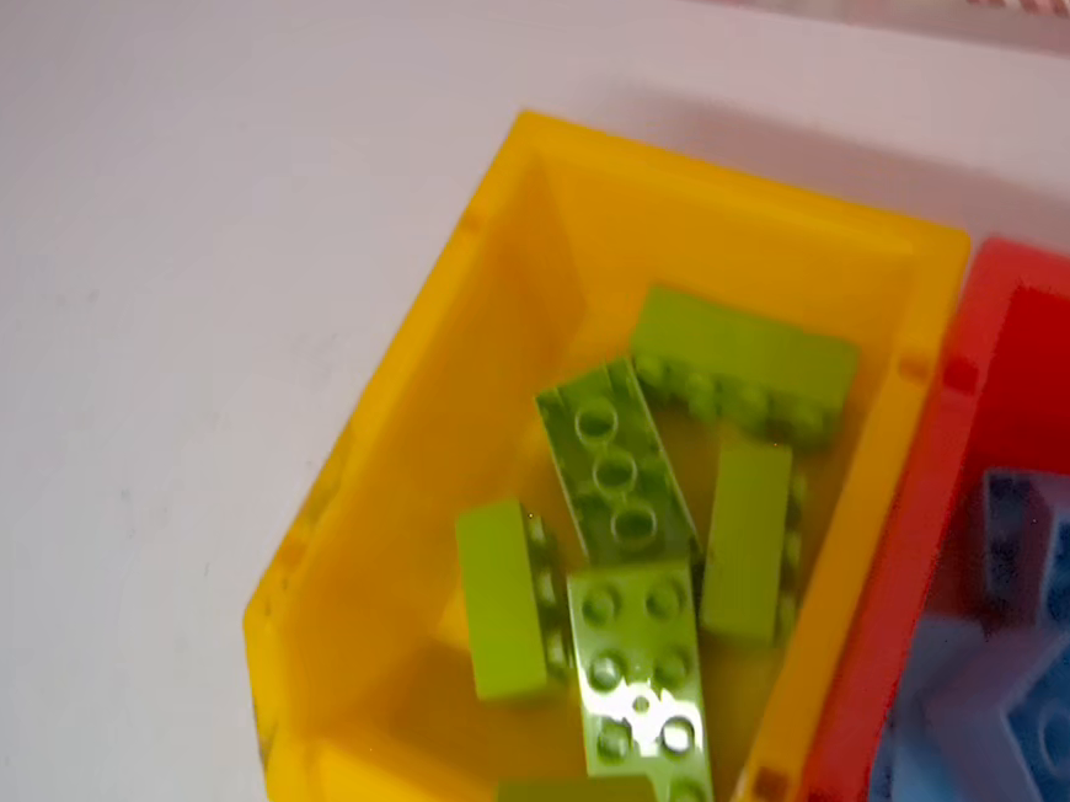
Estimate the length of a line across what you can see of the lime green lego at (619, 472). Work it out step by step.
Real span ≈ 3.2 cm
Edges: (563, 494), (665, 454)
Span in pixels = √((665 − 563)² + (494 − 454)²) = 110 px
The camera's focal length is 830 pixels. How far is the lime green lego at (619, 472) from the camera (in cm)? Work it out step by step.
Depth = focal length × real span / span in pixels = 830 × 3.2 / 110 = 24.1 cm
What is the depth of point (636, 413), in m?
0.247
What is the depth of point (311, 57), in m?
0.357
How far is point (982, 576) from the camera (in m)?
0.214
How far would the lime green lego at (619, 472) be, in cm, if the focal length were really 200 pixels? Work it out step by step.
Depth = focal length × real span / span in pixels = 200 × 3.2 / 110 = 5.8 cm
